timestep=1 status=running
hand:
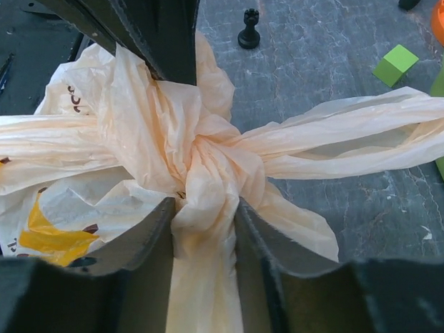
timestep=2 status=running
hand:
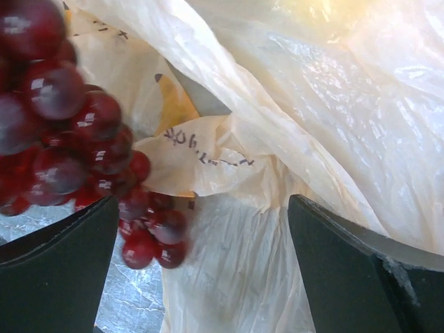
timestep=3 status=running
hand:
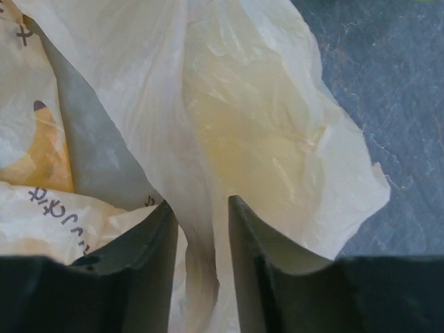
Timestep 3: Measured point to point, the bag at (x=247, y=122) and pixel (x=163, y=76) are 0.05 m apart.
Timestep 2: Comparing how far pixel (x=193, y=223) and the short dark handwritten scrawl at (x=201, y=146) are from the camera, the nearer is the short dark handwritten scrawl at (x=201, y=146).
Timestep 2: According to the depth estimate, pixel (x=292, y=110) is 0.19 m from the camera.
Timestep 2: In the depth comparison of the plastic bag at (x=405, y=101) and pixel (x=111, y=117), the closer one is pixel (x=111, y=117).
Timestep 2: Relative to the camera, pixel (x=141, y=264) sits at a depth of 0.17 m.
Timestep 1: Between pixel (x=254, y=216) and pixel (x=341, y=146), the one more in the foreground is pixel (x=254, y=216).
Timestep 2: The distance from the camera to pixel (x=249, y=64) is 0.20 m.
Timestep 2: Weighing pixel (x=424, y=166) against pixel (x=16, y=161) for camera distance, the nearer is pixel (x=16, y=161).
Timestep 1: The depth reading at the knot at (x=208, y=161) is 0.13 m.
